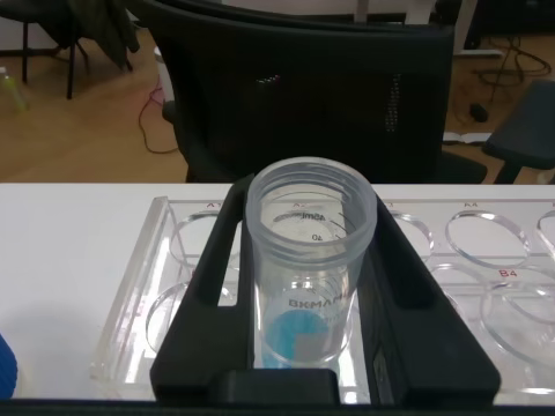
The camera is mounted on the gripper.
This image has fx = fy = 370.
Between point (463, 374) and point (126, 331), which is at greater depth? Format: JSON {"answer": "point (126, 331)"}
Camera distance of point (91, 301) in cm? Format: JSON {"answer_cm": 20.0}
300 centimetres: is point (128, 102) farther than that from the camera? Format: JSON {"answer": false}
Point (1, 120) closer than point (445, 371)? Format: JSON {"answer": false}
Distance from point (91, 301) to point (126, 331) in cm? Format: JSON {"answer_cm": 10.0}
Find the depth of point (27, 322). [cm] Format: JSON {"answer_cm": 19.0}
